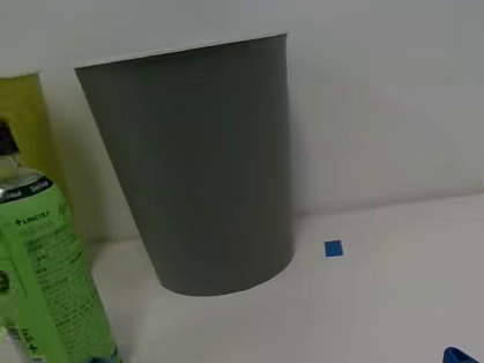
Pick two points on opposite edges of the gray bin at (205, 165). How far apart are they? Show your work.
True span ≈ 22.6 cm
Edge pixels: (180, 51), (218, 293)
Span in the image = √((218 - 180)² + (293 - 51)²) = 245 px
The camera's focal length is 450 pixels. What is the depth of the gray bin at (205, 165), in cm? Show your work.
Depth = focal length × true span / span in the image = 450 × 22.6 / 245 = 41.5 cm
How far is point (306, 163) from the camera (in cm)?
58.4
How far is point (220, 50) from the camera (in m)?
0.352
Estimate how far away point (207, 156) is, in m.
0.387
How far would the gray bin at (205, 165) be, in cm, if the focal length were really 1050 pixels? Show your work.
Depth = focal length × true span / span in the image = 1050 × 22.6 / 245 = 96.9 cm
